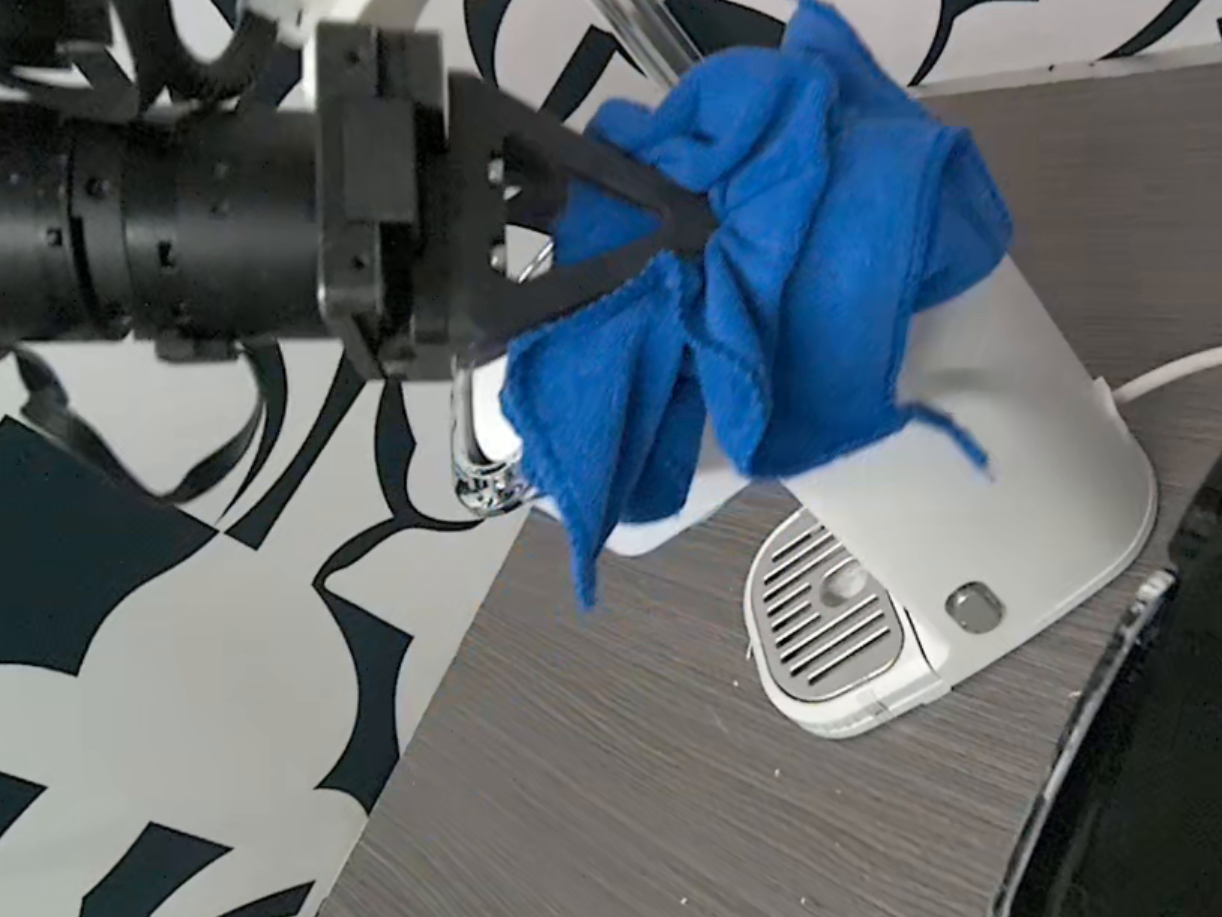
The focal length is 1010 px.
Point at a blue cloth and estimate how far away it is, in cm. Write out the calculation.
Position in the image: (754, 342)
Opposite edges: (507, 373), (995, 186)
Apparent span = √((995 − 507)² + (373 − 186)²) = 523 px
Physical span ≈ 15.6 cm
Distance = focal length × physical span ÷ apparent span = 1010 × 15.6 ÷ 523 = 30.1 cm
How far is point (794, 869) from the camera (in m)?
0.466
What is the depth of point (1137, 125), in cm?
57.1
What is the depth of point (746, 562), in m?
0.584
